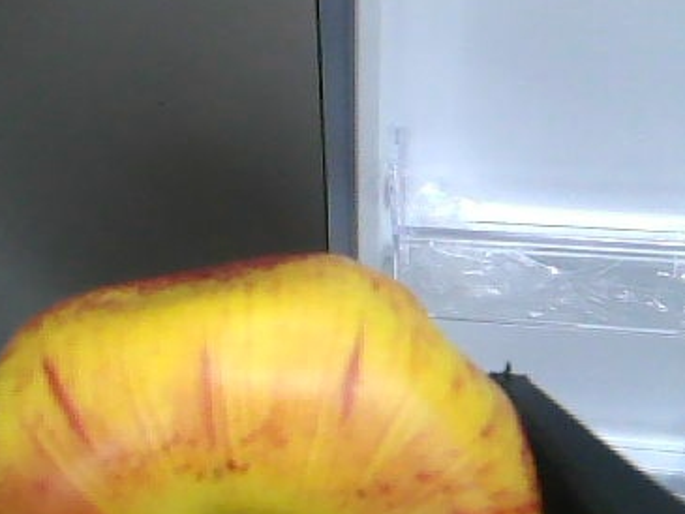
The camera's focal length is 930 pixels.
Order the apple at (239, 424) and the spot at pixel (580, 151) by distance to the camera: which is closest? The apple at (239, 424).
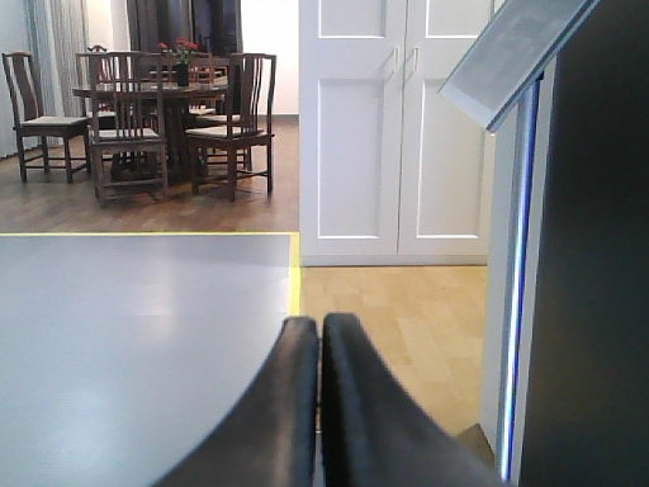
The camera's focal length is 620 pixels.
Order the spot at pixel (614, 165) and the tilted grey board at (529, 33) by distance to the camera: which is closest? The tilted grey board at (529, 33).
